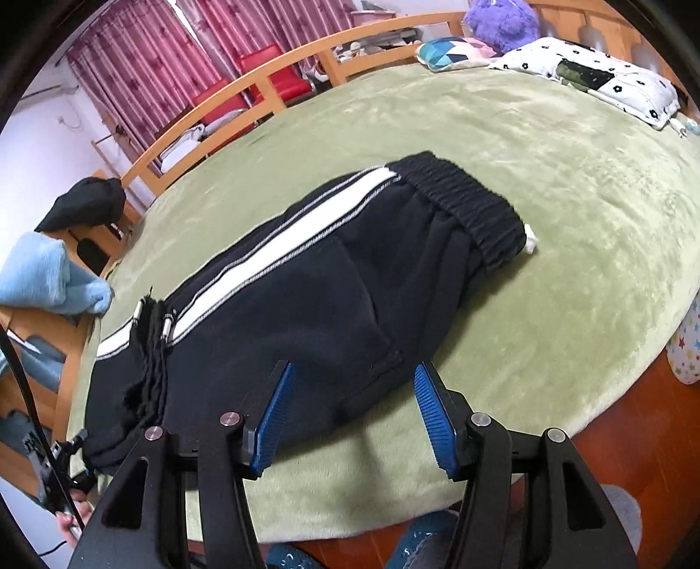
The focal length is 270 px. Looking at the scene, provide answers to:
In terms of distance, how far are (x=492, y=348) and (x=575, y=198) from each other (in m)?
0.197

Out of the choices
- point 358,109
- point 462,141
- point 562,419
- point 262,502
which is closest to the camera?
point 562,419

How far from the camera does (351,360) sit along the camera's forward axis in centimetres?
16.9

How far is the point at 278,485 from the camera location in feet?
0.529

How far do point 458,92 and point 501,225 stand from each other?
560 mm

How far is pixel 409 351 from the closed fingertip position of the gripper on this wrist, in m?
0.045

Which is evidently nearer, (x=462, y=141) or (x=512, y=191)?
(x=512, y=191)

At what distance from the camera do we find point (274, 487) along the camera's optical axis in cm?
16.1

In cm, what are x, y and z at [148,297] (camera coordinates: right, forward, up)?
(-29.6, 30.5, 0.0)

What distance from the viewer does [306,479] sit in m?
0.159

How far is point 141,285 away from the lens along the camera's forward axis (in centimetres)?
50.6

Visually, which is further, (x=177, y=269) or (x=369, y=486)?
(x=177, y=269)

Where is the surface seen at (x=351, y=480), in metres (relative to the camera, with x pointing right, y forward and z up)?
(-0.002, 0.151, -0.122)

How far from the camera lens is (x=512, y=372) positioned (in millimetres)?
152

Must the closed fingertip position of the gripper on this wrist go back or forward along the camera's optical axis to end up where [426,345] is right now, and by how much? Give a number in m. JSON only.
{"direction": "forward", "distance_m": 0.032}

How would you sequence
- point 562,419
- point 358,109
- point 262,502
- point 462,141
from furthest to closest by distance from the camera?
1. point 358,109
2. point 462,141
3. point 262,502
4. point 562,419

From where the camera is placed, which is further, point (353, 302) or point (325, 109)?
point (325, 109)

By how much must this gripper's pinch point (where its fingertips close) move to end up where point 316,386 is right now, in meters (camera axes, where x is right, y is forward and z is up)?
(-0.028, 0.044, -0.023)

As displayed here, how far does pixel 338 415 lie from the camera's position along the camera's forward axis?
162mm

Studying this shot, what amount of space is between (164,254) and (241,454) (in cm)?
65.6

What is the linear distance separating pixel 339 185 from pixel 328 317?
137 millimetres

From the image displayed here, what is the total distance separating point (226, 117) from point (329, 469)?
83.06 inches

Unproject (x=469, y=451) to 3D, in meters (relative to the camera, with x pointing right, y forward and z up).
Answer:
(0.034, 0.066, -0.046)

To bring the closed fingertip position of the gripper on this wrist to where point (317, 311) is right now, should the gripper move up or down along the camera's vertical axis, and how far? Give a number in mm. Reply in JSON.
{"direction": "up", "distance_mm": 26}

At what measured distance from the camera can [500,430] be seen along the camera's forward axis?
68 millimetres

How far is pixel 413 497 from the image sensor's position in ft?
0.444

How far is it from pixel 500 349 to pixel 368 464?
118mm
